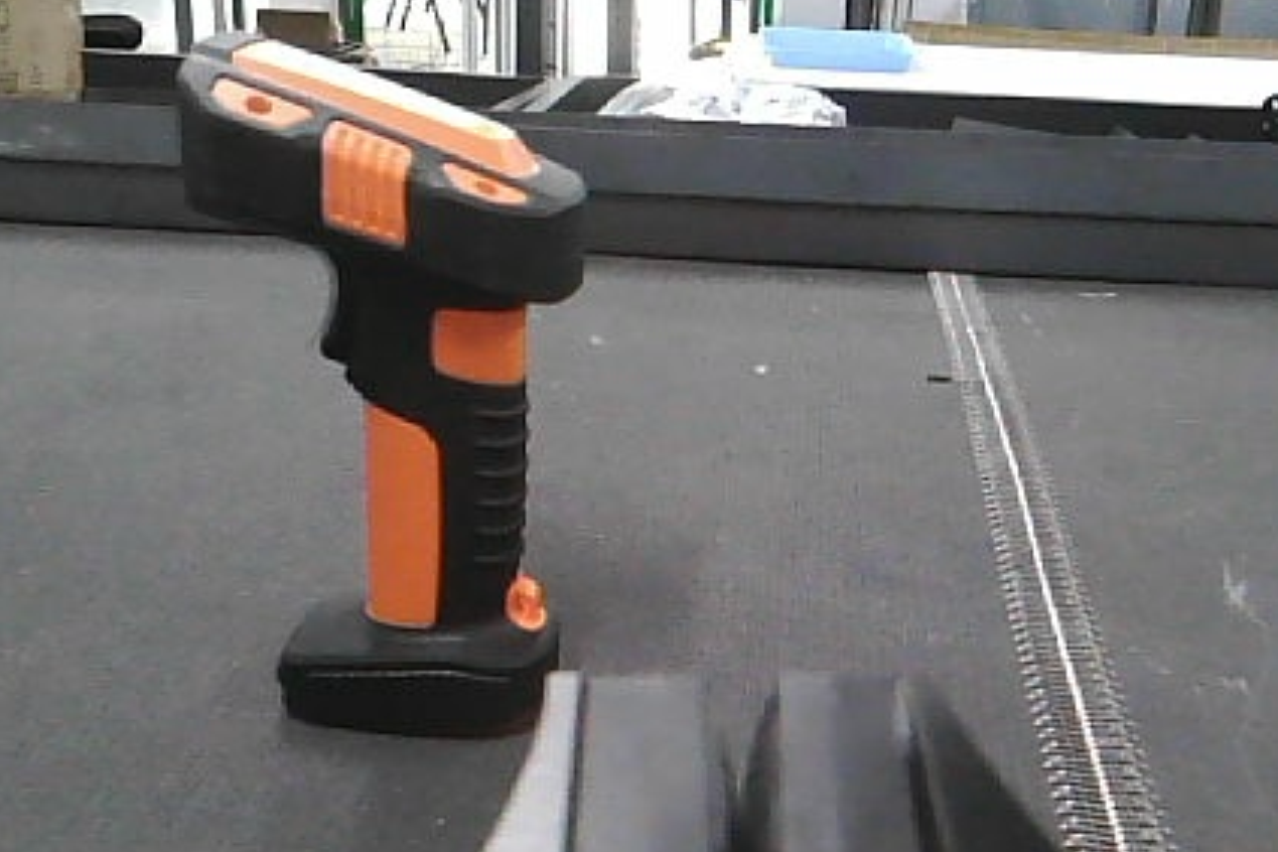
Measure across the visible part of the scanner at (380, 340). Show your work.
True size ≈ 17.9 cm
Edges: (380, 80), (380, 729)
Size in pixels = 729 - 80 = 649 px
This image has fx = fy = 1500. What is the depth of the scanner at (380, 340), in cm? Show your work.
Depth = focal length · true size / size in pixels = 1500 · 17.9 / 649 = 41.4 cm
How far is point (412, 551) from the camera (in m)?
0.418
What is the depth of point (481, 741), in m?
0.422
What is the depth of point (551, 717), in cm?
11.4
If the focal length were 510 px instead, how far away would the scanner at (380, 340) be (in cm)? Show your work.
Depth = focal length · true size / size in pixels = 510 · 17.9 / 649 = 14.1 cm
